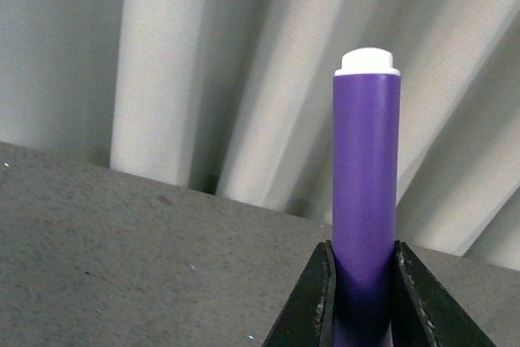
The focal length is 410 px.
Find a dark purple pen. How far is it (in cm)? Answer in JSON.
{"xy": [367, 82], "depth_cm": 8.6}
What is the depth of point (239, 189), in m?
0.453
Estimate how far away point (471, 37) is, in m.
0.344
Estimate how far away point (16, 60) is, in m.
0.353
